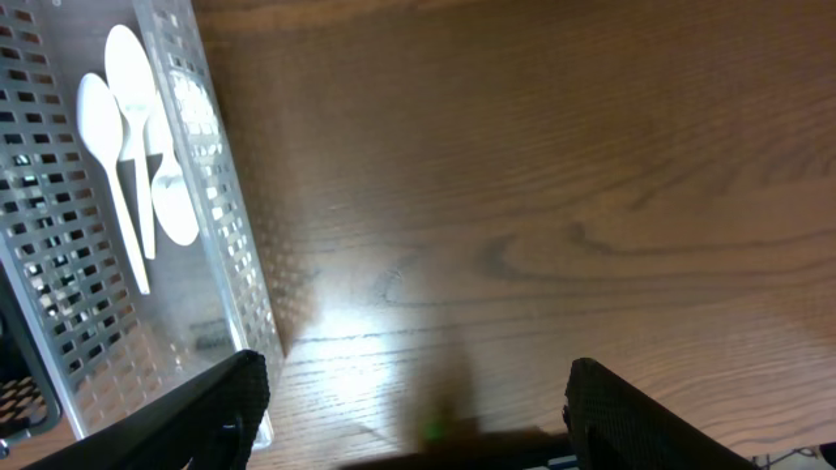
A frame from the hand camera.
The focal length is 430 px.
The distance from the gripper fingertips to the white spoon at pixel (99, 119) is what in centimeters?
33.1 cm
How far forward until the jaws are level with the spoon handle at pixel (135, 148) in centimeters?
23.9 cm
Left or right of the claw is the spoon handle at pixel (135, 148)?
left
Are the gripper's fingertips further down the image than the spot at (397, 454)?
no
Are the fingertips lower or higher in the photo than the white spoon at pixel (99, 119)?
lower
